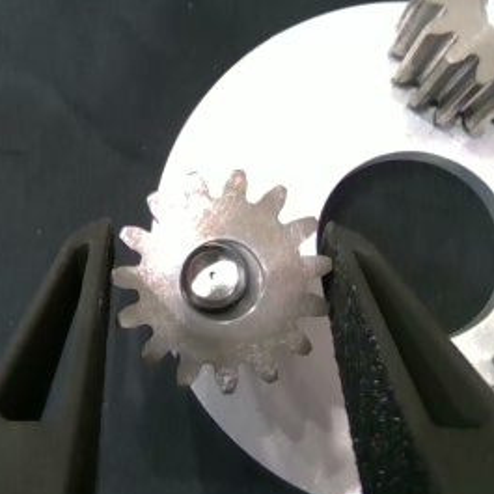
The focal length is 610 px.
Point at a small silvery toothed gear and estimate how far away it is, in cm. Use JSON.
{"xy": [222, 276], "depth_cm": 11.7}
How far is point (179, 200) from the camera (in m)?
0.115
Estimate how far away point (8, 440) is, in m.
0.074
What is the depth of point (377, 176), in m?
0.166
